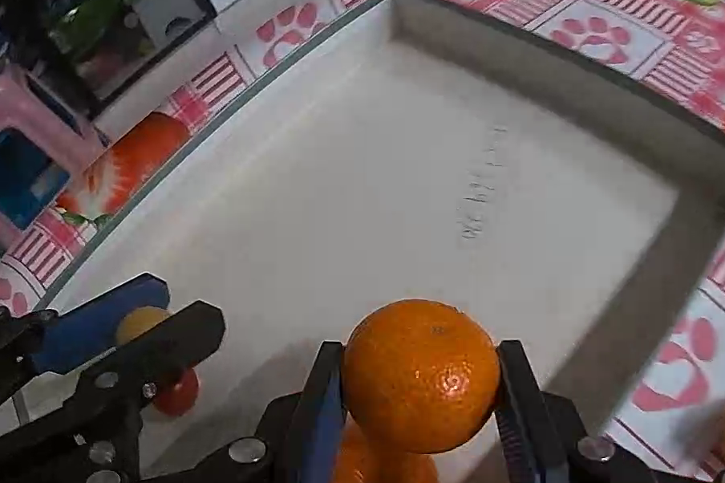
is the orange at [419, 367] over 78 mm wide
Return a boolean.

False

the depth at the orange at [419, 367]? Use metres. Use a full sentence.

The orange at [419, 367] sits 0.101 m from the camera.

